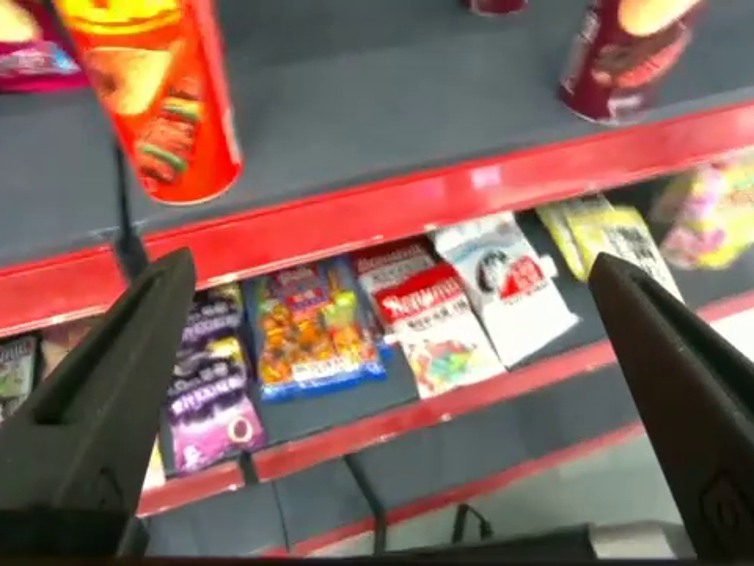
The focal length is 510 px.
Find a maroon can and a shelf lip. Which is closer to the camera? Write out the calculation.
Maroon can: at (635, 33), depth ≈ 28.2 cm
Shelf lip: at (300, 230), depth ≈ 31.4 cm
Compare the depths: 28.2 < 31.4
Closer: maroon can
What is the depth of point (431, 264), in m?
0.756
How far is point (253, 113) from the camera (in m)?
0.356
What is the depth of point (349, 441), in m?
0.670
